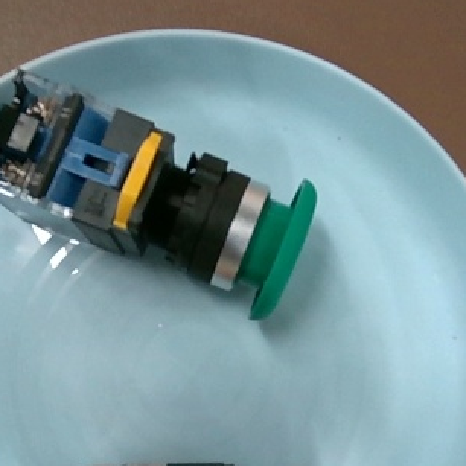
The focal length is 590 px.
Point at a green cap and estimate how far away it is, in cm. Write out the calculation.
Pixel: (279, 236)
Endpoints: (252, 238), (297, 256)
Size in pixels = sqrt((297 - 252)^2 + (256 - 238)^2) = 48 px
True size: about 1.2 cm
Distance from the camera = focal length * true size / size in pixels = 590 * 1.2 / 48 = 14.8 cm
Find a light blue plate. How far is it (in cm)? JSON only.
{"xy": [2, 355], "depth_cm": 16.8}
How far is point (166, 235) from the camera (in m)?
0.148
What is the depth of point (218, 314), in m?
0.173
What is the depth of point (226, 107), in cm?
17.1
